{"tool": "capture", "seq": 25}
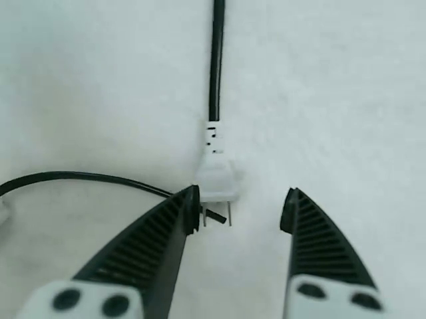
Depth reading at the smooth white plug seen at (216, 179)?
approximately 15.1 cm

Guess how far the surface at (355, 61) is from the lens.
approximately 13.0 cm

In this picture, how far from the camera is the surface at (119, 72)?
approximately 14.2 cm

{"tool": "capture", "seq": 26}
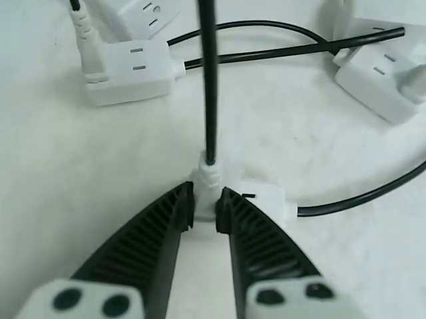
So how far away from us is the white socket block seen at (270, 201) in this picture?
approximately 15.3 cm

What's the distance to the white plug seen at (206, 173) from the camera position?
approximately 12.6 cm

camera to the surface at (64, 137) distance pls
approximately 17.0 cm

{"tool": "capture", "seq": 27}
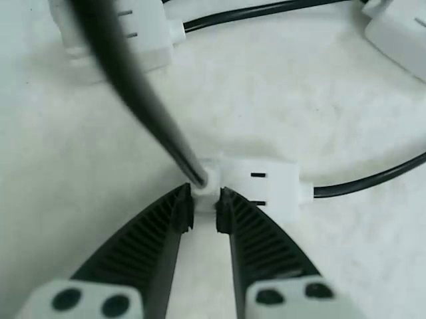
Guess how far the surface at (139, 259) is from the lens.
approximately 9.1 cm

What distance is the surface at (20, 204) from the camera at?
approximately 13.4 cm

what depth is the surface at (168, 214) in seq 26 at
approximately 11.5 cm

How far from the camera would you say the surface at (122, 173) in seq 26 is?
approximately 16.6 cm

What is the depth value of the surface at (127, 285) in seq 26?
approximately 8.2 cm

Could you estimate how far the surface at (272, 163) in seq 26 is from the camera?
approximately 16.9 cm

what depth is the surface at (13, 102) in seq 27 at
approximately 13.8 cm

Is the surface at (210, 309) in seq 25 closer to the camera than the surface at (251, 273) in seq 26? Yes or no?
no

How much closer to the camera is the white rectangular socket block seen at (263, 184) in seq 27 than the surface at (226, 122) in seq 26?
4.1 cm

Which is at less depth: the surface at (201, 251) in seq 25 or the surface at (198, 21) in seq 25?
the surface at (198, 21) in seq 25

